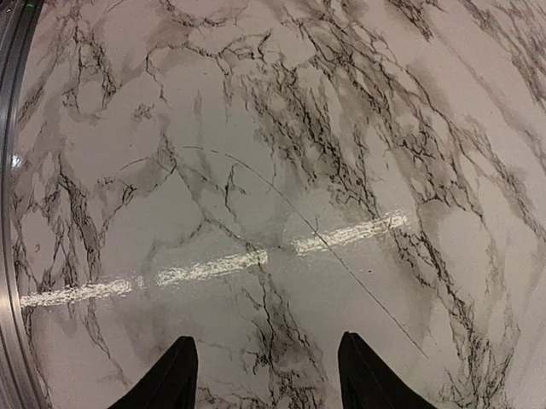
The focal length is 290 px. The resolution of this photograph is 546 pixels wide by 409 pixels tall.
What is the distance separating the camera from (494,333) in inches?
5.92

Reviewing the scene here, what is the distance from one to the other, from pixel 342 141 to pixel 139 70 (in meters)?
0.164

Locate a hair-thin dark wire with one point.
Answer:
(341, 263)

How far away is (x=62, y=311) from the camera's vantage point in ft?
0.556

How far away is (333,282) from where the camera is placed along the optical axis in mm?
166

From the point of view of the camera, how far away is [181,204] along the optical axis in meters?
0.179

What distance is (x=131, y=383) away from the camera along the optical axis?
6.23 inches

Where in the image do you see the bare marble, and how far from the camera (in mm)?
(266, 375), 157 mm

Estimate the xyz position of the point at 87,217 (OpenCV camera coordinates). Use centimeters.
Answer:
(-12.6, 1.1, 18.1)

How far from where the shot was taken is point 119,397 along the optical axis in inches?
6.15

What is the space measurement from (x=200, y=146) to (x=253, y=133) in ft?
0.116

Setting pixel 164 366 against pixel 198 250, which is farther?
pixel 198 250

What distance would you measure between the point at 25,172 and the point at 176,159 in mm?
148

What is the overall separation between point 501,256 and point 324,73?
7.21 inches

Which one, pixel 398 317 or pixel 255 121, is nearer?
pixel 398 317

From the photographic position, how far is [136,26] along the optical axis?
21.3 cm

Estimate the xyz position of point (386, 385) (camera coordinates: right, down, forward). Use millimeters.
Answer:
(30, 46, 60)

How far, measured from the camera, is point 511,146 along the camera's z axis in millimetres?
175
